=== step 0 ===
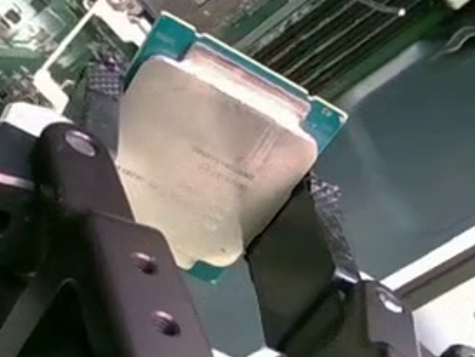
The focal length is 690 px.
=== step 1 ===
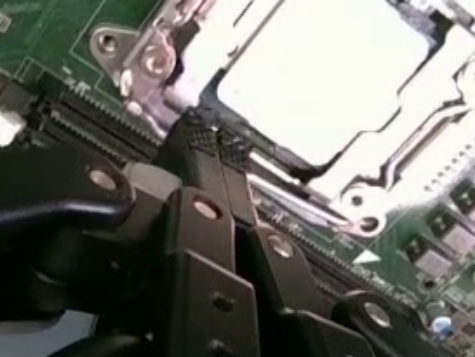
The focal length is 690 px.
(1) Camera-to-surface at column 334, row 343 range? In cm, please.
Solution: 9.8
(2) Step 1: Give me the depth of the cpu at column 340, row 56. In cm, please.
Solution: 17.9
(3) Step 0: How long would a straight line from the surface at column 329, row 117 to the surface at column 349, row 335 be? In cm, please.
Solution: 5.0
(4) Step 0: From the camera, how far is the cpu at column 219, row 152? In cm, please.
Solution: 14.7
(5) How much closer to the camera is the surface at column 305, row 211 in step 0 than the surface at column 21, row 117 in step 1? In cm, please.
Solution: 2.7
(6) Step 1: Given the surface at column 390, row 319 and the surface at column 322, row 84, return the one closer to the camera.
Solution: surface at column 390, row 319
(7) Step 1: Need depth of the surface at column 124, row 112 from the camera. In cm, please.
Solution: 18.9
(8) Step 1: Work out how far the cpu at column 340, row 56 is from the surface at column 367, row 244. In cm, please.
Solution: 6.5
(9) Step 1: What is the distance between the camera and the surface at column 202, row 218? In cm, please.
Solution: 11.7
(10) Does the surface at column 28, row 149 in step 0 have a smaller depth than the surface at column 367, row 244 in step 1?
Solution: Yes
